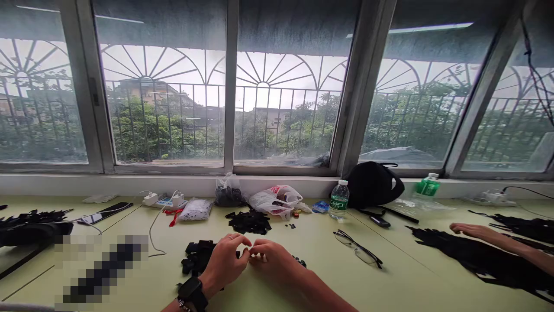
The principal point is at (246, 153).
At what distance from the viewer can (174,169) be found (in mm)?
810

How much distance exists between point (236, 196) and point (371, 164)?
0.741 m

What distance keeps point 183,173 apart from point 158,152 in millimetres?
5980

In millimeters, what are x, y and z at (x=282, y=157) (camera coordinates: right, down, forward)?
(303, 42, 1133)

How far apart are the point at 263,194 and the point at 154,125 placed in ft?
20.414

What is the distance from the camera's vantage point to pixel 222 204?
645mm

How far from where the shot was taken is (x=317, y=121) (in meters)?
2.715

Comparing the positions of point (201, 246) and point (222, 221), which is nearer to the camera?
point (201, 246)

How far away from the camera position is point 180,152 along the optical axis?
205.24 inches

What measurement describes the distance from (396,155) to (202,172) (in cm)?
144.2

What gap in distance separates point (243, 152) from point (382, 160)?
4.920 m

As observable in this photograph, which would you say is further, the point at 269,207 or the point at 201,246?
the point at 269,207

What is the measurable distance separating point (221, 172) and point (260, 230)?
429 millimetres

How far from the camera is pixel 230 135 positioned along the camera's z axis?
0.753 meters

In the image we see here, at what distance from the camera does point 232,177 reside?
673 millimetres

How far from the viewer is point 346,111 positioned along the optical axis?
30.53 inches

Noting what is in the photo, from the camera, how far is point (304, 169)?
90.3 centimetres

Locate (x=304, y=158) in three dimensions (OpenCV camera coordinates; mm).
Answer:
(415, 47, 968)

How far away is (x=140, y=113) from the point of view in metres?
5.417

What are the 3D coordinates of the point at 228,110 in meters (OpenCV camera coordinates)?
(-0.093, -0.300, 0.719)
